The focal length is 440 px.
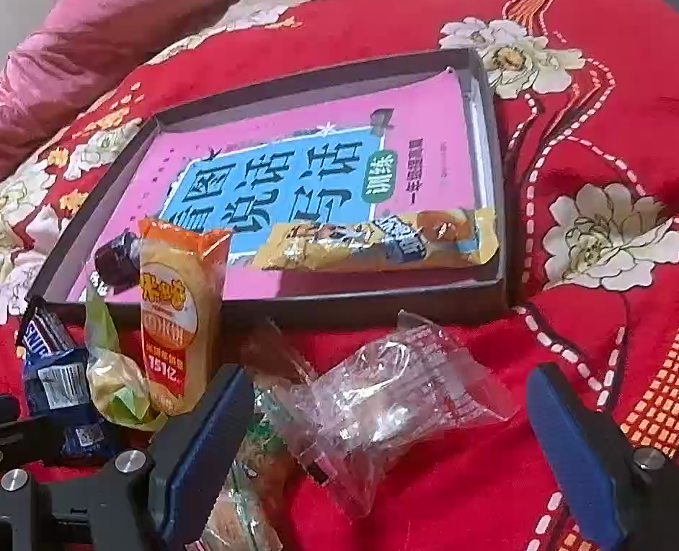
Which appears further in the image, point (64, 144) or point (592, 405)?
point (64, 144)

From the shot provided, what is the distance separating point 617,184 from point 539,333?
0.099m

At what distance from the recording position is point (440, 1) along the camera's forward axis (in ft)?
1.558

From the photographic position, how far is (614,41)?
0.304 metres

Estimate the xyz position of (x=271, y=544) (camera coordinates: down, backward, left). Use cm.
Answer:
(9.2, -13.1, 2.6)

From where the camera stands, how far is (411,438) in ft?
0.444

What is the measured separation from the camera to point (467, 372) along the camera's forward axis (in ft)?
0.483

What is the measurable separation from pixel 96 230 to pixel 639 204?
0.377 m

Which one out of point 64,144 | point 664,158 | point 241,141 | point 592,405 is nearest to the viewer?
point 592,405

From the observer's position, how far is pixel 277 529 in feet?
0.500

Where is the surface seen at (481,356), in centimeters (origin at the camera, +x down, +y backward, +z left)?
(3.2, -16.5, -5.5)

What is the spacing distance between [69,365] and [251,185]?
16.9cm

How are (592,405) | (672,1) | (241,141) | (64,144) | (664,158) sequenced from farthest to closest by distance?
(672,1)
(64,144)
(241,141)
(664,158)
(592,405)

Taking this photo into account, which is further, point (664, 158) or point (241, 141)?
point (241, 141)

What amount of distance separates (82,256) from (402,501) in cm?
29.1

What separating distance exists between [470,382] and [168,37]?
0.943 meters

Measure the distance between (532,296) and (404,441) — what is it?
84mm

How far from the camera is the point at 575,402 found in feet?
0.282

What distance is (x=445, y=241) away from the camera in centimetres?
18.5

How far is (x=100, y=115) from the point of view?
21.05 inches

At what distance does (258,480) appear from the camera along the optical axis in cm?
15.8

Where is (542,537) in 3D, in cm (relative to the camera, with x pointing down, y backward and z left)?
(8.9, -11.7, -6.4)
